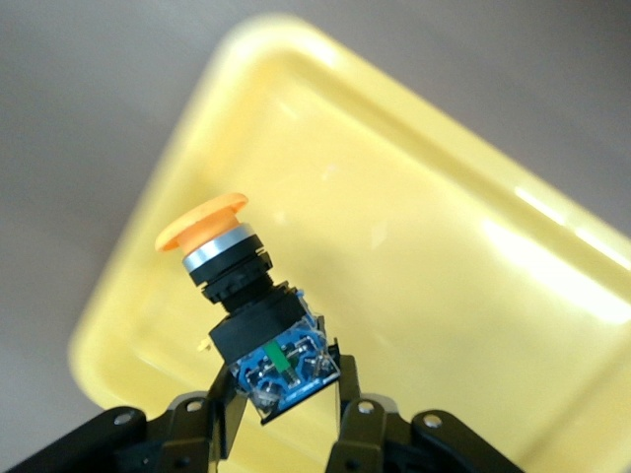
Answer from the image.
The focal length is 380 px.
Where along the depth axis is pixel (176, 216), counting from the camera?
About 22.7 cm from the camera.

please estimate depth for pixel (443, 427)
Its depth is about 10.4 cm.

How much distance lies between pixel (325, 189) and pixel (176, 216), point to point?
They're about 9.1 cm apart.

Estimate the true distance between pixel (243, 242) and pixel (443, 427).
Roughly 8.4 cm.

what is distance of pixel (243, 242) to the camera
It's roughly 13.3 cm from the lens.

